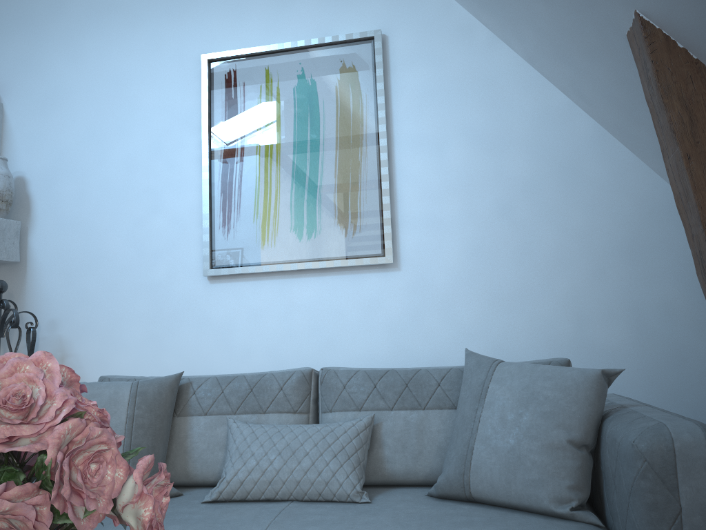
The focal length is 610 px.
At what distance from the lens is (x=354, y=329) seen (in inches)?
116

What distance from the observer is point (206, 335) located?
3077mm

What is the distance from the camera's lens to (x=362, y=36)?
3.08 m

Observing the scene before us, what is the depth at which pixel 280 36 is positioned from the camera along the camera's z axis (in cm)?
321

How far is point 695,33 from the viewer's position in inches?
72.4

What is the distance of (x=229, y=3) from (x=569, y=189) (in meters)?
2.03

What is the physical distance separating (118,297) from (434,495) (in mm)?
2015

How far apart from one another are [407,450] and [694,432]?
952mm

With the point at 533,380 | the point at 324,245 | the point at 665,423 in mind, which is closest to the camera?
the point at 665,423

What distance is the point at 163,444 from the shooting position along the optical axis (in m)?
2.20

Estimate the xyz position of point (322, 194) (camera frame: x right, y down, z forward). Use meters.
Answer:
(-0.15, -0.35, 3.02)

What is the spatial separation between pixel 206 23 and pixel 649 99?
2.32 m

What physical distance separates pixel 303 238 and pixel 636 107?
157 centimetres

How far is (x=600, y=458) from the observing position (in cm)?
181

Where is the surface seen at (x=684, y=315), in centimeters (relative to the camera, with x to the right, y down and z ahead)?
(144, 22, 266)

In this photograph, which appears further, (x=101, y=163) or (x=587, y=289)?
(x=101, y=163)

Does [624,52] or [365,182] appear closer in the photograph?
[624,52]

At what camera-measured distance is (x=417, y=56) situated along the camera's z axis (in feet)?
10.0

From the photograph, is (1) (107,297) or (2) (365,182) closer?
(2) (365,182)

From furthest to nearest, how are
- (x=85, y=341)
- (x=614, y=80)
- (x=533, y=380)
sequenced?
(x=85, y=341)
(x=614, y=80)
(x=533, y=380)

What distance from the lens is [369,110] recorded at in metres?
3.03

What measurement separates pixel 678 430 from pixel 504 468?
508 millimetres

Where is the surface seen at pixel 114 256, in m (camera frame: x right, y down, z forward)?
(-1.26, -0.05, 3.23)
